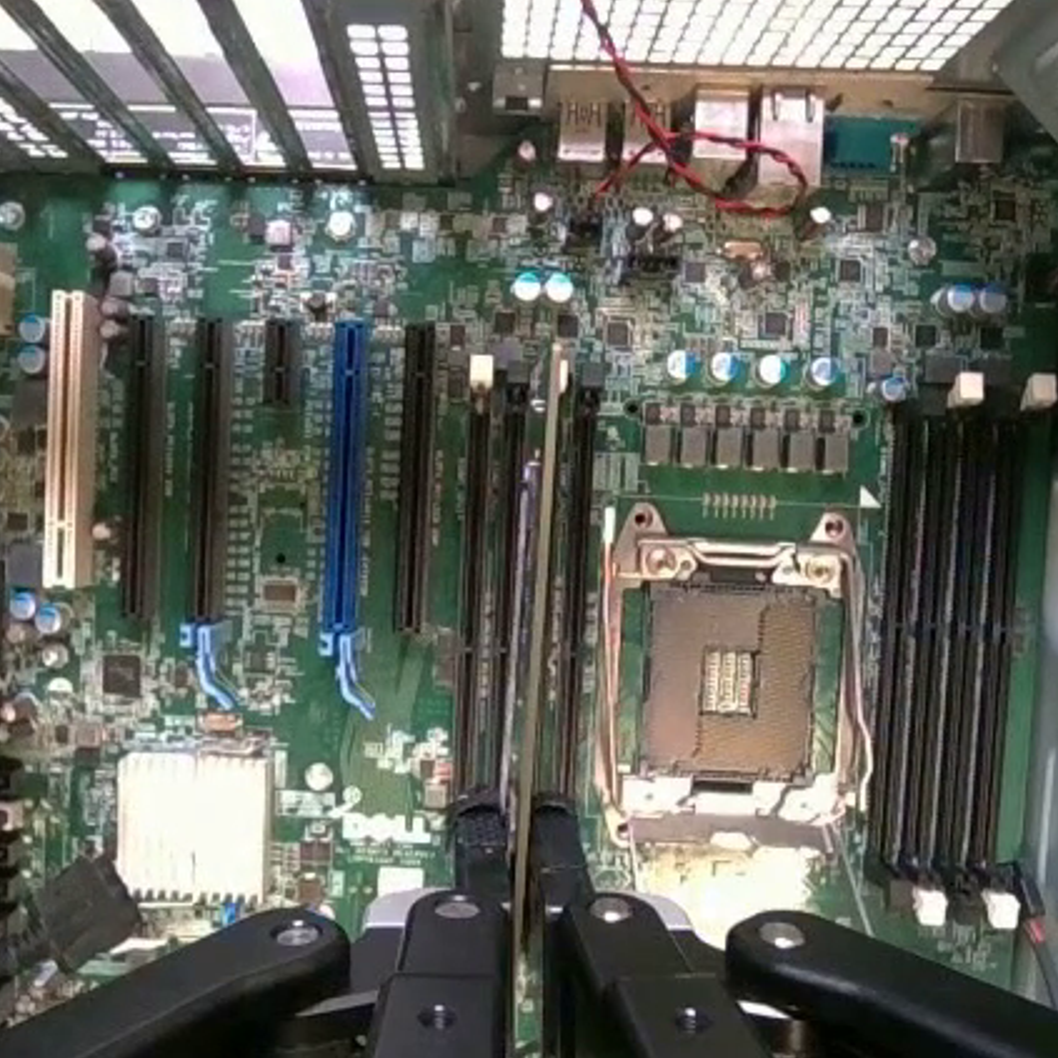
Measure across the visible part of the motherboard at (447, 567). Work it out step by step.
Real size ~ 30.7 cm
Edge pixels: (4, 584), (1042, 545)
Apparent size = sqrt((1042 - 4)**2 + (584 - 545)**2) = 1039 px
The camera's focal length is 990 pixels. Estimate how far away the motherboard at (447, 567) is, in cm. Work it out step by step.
Distance from the camera = focal length * real size / apparent size = 990 * 30.7 / 1039 = 29.3 cm
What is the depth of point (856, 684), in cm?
28.6
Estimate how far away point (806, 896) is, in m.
0.293
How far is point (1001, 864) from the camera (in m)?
0.286
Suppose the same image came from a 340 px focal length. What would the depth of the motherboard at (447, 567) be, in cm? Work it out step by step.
Distance from the camera = focal length * real size / apparent size = 340 * 30.7 / 1039 = 10.0 cm
